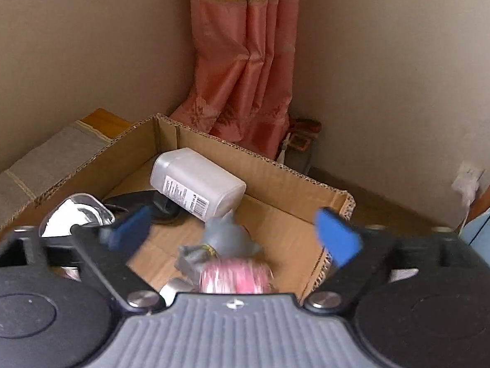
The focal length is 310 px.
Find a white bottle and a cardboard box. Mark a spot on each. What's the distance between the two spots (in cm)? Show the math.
White bottle: at (203, 187), depth ~ 29.4 cm
Cardboard box: at (281, 201), depth ~ 34.1 cm
Difference across the image ~ 8.6 cm
Depth difference = 34.1 - 29.4 = 4.7 cm
Total distance = sqrt(difference across the image**2 + depth difference**2) = sqrt(8.6**2 + 4.7**2) = 9.8 cm
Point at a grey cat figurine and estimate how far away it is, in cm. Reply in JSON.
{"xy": [226, 238], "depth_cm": 26.1}
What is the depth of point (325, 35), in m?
0.854
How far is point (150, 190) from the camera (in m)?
0.358
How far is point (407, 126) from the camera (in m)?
0.852
